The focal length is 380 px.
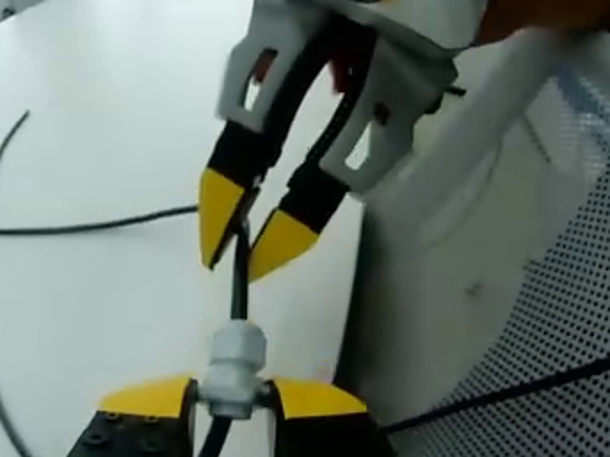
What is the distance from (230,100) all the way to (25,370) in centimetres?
22.8

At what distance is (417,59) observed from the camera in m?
0.123

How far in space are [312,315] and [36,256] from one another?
0.234 metres

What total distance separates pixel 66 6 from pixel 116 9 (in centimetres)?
28.8

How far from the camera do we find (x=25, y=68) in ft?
1.710

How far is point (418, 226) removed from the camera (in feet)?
1.023

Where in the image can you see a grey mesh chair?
[580, 242]

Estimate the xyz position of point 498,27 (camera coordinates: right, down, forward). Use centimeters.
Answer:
(9.4, -8.8, 13.8)

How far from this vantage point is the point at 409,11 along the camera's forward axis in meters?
0.089

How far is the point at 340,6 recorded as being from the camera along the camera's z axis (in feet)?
0.391

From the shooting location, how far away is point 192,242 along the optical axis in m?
0.295

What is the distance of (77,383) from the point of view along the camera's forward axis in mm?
200

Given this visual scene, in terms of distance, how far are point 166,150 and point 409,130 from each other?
12.18 inches

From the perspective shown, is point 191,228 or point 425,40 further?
point 191,228

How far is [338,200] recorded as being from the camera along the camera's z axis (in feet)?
0.478

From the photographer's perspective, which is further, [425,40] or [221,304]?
[221,304]

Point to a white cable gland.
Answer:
[233, 368]

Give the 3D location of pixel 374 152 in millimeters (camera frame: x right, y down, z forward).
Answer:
(26, -28, 137)

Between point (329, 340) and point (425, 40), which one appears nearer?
point (425, 40)
